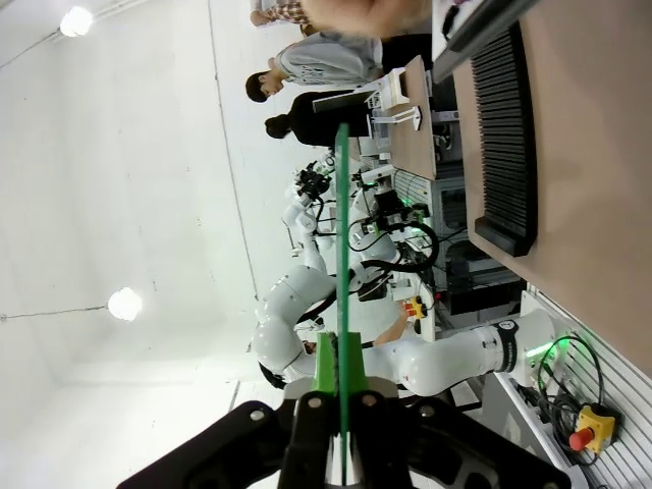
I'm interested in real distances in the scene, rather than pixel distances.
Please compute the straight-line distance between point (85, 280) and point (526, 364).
5.97m
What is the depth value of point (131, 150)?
4.33m
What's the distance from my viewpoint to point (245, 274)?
5.31m
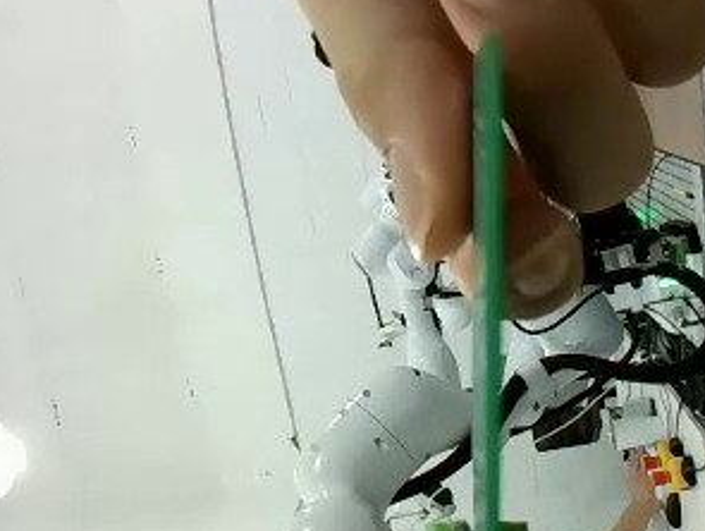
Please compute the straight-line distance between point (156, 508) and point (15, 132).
2.61m
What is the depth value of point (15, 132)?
4.79m
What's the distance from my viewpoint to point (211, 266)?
5.11m
